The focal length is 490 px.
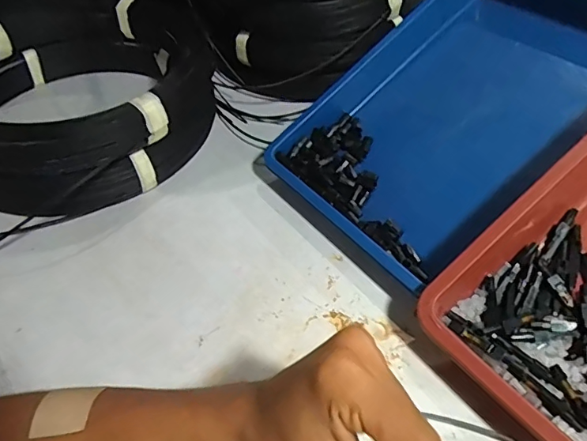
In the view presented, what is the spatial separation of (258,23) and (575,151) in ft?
1.233

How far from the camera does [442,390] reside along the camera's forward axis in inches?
14.01

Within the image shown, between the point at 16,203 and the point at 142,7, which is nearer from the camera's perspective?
the point at 16,203

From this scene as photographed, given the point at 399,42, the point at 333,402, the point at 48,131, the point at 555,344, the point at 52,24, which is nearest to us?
the point at 333,402

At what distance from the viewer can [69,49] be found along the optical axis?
0.652 metres

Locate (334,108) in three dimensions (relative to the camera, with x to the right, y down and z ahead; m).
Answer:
(0.042, -0.116, 0.523)

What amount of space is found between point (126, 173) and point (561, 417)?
1.358 ft

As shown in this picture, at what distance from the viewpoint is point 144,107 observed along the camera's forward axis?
1.495ft

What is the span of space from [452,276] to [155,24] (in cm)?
49.5

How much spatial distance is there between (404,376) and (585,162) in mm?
228

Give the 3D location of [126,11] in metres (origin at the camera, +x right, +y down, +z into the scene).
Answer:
(-0.212, -0.262, 0.623)

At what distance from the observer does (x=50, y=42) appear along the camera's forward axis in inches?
24.94

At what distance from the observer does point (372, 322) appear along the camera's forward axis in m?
0.396

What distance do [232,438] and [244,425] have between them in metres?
0.011

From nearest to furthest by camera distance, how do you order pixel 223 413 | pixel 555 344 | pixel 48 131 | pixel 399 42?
pixel 223 413, pixel 555 344, pixel 48 131, pixel 399 42

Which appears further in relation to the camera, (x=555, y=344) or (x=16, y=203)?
(x=16, y=203)

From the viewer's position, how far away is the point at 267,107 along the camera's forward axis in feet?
2.108

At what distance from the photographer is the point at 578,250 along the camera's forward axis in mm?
384

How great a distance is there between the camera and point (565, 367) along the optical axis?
1.143 ft

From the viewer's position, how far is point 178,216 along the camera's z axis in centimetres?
48.7

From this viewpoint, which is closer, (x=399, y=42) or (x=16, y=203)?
(x=16, y=203)

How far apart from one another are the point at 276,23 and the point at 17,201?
1.131 ft

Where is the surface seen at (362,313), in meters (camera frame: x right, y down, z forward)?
(0.056, 0.077, 0.402)
